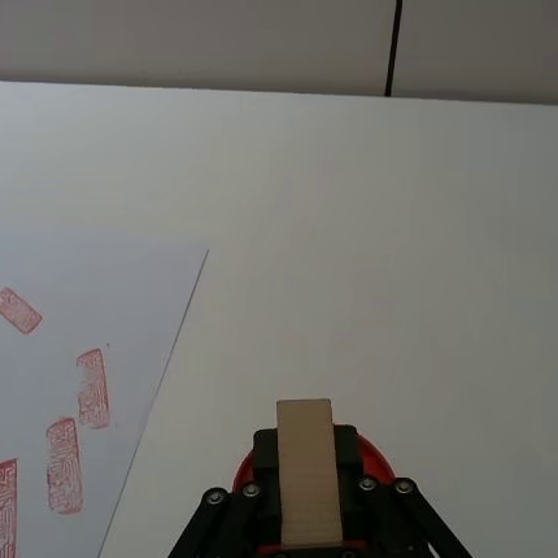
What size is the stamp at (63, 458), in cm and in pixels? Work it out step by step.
True span: about 4.1 cm
Edge pixels: (61, 418), (66, 514)
Span in the image = sqrt((66 - 61)^2 + (514 - 418)^2) = 96 px
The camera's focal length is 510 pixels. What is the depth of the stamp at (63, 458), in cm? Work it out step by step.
Depth = focal length * true span / span in the image = 510 * 4.1 / 96 = 21.8 cm
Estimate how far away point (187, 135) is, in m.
0.36
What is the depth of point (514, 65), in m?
0.39
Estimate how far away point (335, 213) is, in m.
0.31
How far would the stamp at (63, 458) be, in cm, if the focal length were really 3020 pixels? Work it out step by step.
Depth = focal length * true span / span in the image = 3020 * 4.1 / 96 = 129.0 cm
